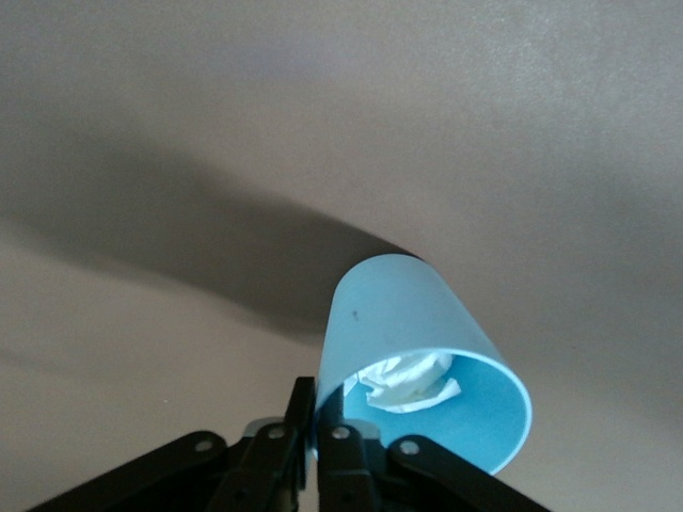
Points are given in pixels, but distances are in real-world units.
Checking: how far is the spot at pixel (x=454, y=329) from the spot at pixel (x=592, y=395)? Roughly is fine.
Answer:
17 centimeters
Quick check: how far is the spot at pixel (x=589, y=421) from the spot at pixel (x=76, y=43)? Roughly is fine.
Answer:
33 centimeters
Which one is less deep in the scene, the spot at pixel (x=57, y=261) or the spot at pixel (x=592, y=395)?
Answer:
the spot at pixel (x=57, y=261)
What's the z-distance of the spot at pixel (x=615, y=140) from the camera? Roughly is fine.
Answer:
17 centimeters
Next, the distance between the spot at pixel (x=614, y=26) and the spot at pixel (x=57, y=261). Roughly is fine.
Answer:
25 centimeters
